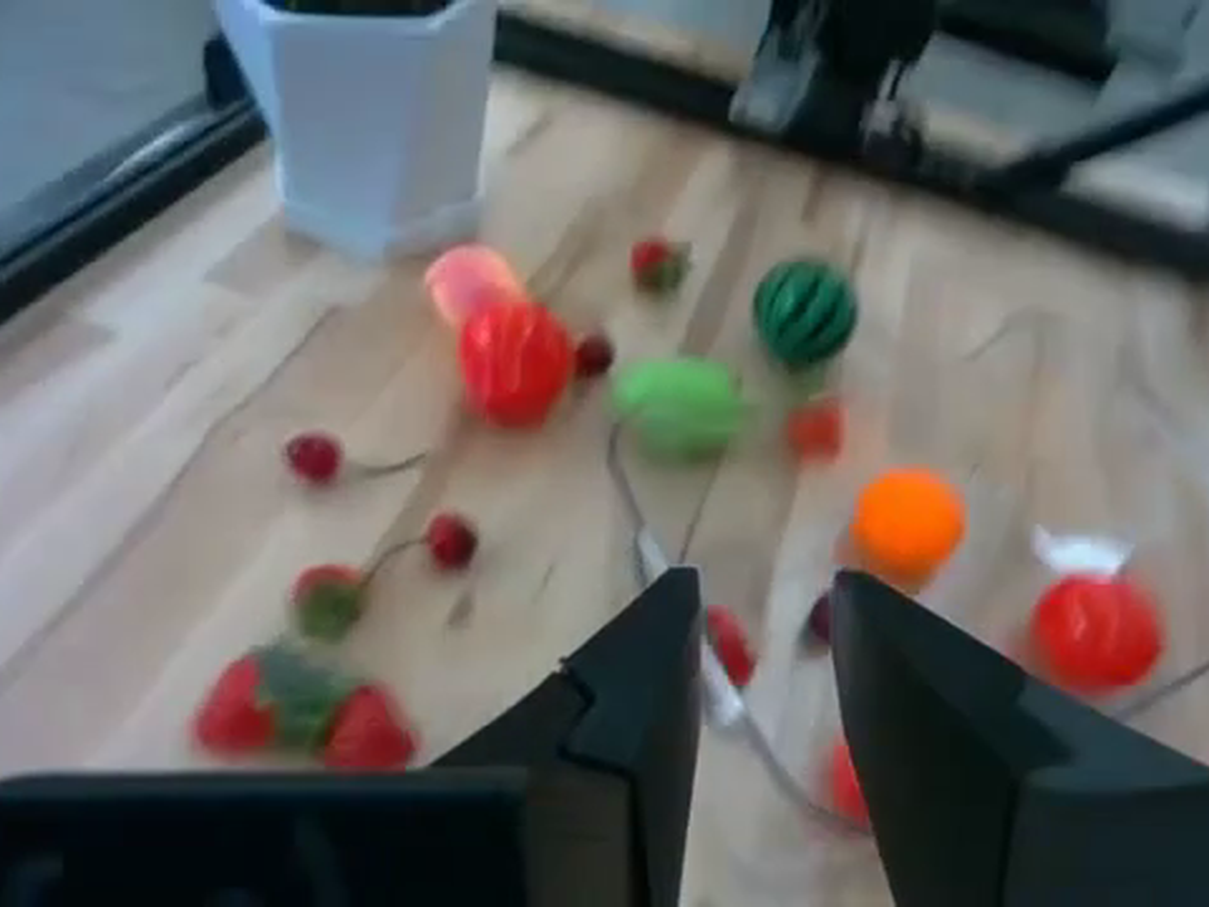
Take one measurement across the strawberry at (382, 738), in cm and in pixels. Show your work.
Real span ≈ 3.0 cm
Endpoints: (336, 720), (413, 751)
Apparent span = √((413 - 336)² + (751 - 720)²) = 83 px
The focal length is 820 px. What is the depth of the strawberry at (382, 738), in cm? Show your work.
Distance from the camera = focal length × real span / apparent span = 820 × 3.0 / 83 = 29.6 cm
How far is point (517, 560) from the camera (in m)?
0.373
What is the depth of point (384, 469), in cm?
39.1
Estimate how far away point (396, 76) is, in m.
0.409
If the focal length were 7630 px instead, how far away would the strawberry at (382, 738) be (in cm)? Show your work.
Distance from the camera = focal length × real span / apparent span = 7630 × 3.0 / 83 = 275.8 cm
